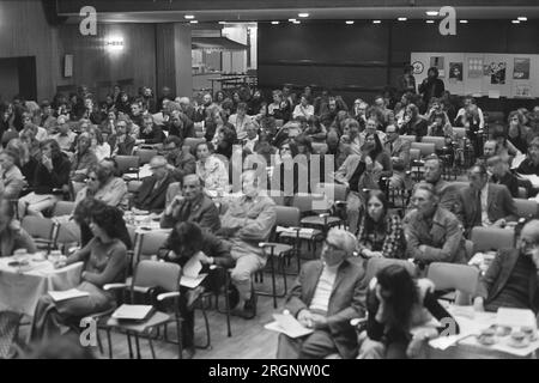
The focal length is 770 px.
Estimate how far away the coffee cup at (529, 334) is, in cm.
500.8
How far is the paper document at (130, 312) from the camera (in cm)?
601.6
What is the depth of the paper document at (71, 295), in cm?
613.3
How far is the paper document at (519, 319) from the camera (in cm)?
521.5
